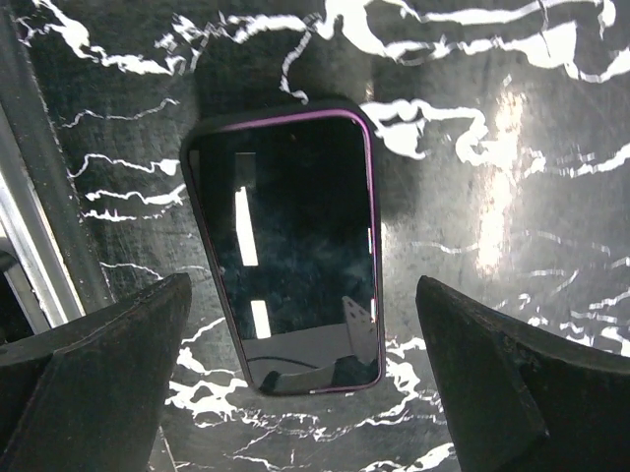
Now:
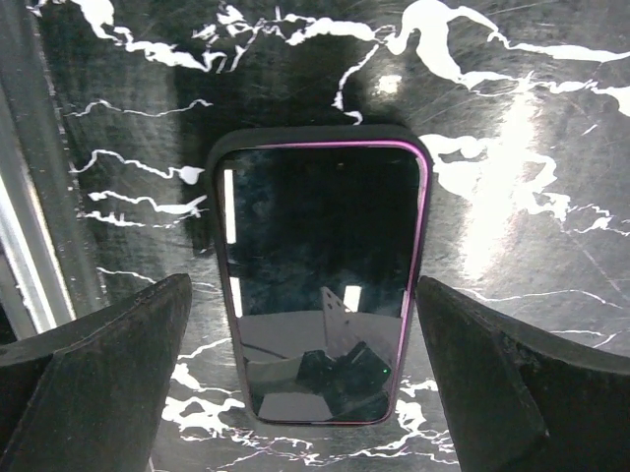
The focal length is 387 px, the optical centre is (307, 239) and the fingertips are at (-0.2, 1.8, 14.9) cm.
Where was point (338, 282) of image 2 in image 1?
[309, 246]
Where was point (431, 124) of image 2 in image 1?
[368, 94]
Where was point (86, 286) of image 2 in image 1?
[93, 287]
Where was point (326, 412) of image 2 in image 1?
[322, 379]
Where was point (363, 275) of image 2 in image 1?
[331, 237]
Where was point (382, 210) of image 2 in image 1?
[336, 175]
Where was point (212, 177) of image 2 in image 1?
[186, 163]
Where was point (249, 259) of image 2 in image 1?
[227, 232]
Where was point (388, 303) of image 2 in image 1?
[358, 261]
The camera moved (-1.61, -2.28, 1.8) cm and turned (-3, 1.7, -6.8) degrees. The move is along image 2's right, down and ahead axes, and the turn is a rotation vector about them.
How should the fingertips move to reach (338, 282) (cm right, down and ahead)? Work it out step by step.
In image 1: (309, 246)
Lens distortion: small
With the camera's turn undone = (309, 246) rotated by (3, -1.7, 6.8) degrees = (298, 225)
Disparity in y = 225 - 282 = -57 px
Pixels from centre = 225 - 239 = -14 px
Depth = (focal length × move down - pixels from centre × move ahead) / disparity = (387 × (-2.28) - (-14) × 1.8) / (-57) = (-882.36 - (-25.2)) / (-57) = -857.16 / (-57) = 15.0 cm
Right of the camera = (x - centre x) × depth / focal length = (338 - 307) × 15.0 / 387 = 1.2 cm
Down from the camera = (y - centre y) × depth / focal length = (282 - 239) × 15.0 / 387 = 1.7 cm
From the fingertips = (right, down, depth) - fingertips = (1.2, 1.7, 15.0) - (-0.2, 1.8, 14.9) = (1.4, -0.1, 0.1) cm
Between the fingers? yes
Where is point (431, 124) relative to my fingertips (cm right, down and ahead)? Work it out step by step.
In image 1: (368, 94)
Lens distortion: small
With the camera's turn undone = (368, 94) rotated by (3, -1.7, 6.8) degrees = (376, 79)
Disparity in x = 376 - 431 = -55 px
Pixels from centre = 376 - 307 = 69 px
Depth = (focal length × move right - pixels from centre × move ahead) / disparity = (387 × (-1.61) - 69 × 1.8) / (-55) = (-623.07 - 124.2) / (-55) = -747.27 / (-55) = 13.6 cm
Right of the camera = (x - centre x) × depth / focal length = (431 - 307) × 13.6 / 387 = 4.4 cm
Down from the camera = (y - centre y) × depth / focal length = (124 - 239) × 13.6 / 387 = -4.0 cm
From the fingertips = (right, down, depth) - fingertips = (4.4, -4.0, 13.6) - (-0.2, 1.8, 14.9) = (4.6, -5.8, -1.3) cm
Between the fingers? no
